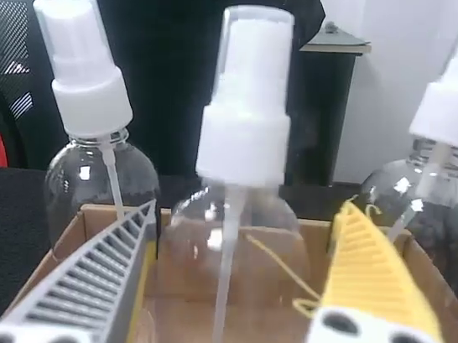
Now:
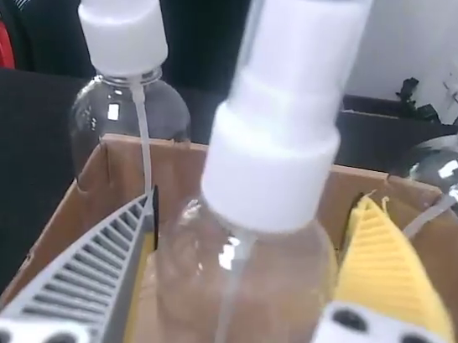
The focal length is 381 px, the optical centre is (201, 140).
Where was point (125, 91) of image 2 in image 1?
[95, 151]
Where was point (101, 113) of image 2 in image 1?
[73, 175]
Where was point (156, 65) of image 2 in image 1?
[122, 126]
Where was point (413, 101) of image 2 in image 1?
hidden
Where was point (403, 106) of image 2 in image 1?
hidden
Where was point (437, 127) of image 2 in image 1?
hidden
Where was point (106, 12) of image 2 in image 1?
[76, 81]
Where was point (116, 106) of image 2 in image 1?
[87, 168]
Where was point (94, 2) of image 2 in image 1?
[65, 75]
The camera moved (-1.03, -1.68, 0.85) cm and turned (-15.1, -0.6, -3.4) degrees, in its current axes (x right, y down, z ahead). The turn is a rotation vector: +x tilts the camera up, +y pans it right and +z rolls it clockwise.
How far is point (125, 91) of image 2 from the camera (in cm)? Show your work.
In image 1: (95, 151)
Lens distortion: small
Corrected for the turn = (95, 151) rotated by (15.1, 0.6, 3.4) degrees = (99, 43)
Parallax in y = 43 − 91 = -48 px
Pixels from centre = 43 − 140 = -97 px
Depth = (focal length × move down − pixels from centre × move ahead) ÷ parallax = (381 × (-1.68) − (-97) × 0.85) ÷ (-48) = (-640.08 − (-82.45)) ÷ (-48) = -557.63 ÷ (-48) = 11.6 cm
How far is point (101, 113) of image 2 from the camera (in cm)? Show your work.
In image 1: (73, 175)
Lens distortion: small
Corrected for the turn = (73, 175) rotated by (15.1, 0.6, 3.4) degrees = (77, 66)
Parallax in y = 66 − 113 = -47 px
Pixels from centre = 66 − 140 = -74 px
Depth = (focal length × move down − pixels from centre × move ahead) ÷ parallax = (381 × (-1.68) − (-74) × 0.85) ÷ (-47) = (-640.08 − (-62.9)) ÷ (-47) = -577.18 ÷ (-47) = 12.3 cm
